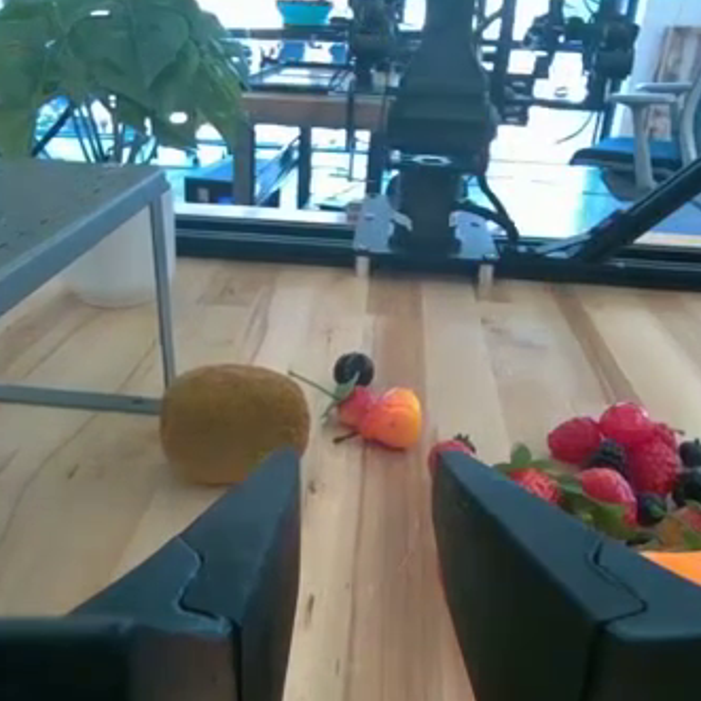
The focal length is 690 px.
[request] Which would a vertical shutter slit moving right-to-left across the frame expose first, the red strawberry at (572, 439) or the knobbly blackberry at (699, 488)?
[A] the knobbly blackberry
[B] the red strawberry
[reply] A
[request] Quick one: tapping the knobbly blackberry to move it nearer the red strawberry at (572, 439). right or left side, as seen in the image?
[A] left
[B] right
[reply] B
